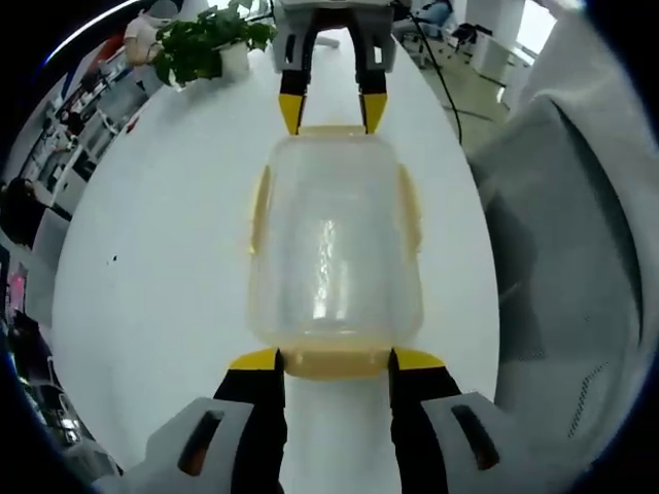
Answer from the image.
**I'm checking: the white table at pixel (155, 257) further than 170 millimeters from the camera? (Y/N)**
Y

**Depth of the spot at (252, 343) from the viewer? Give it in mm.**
195 millimeters.

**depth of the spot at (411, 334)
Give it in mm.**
It's roughly 185 millimeters from the lens.

